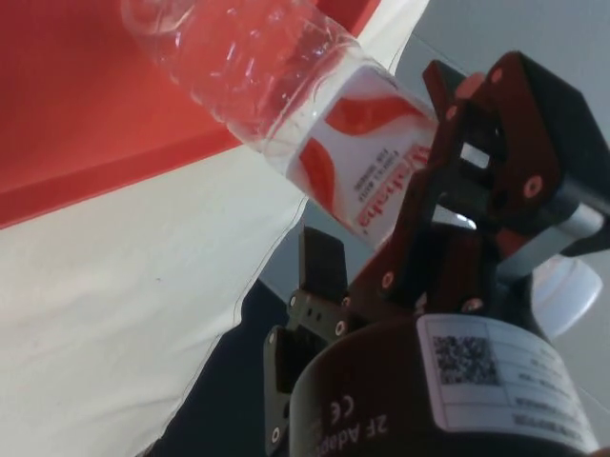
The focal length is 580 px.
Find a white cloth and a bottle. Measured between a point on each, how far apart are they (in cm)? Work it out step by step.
White cloth: at (124, 285), depth ~ 48.2 cm
Bottle: at (276, 70), depth ~ 22.1 cm
Difference across the image ~ 17.3 cm
Depth difference = 48.2 - 22.1 = 26.1 cm
Distance = sqrt(difference across the image**2 + depth difference**2) = sqrt(17.3**2 + 26.1**2) = 31.3 cm
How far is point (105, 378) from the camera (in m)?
0.612
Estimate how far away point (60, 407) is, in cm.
56.3
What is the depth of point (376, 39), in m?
0.547
